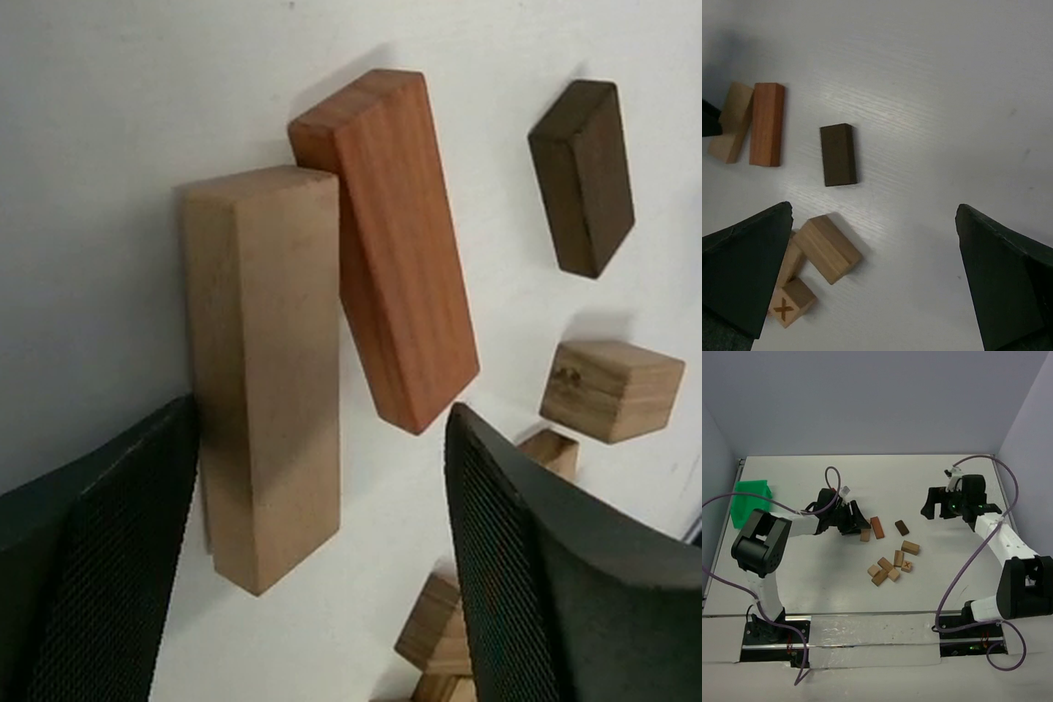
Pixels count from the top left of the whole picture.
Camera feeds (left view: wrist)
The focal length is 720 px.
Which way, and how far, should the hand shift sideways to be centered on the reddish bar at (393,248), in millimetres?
Right by 17 millimetres.
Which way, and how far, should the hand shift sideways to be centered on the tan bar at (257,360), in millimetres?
Left by 11 millimetres.
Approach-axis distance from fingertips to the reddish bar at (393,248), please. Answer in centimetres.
~3.5 centimetres.
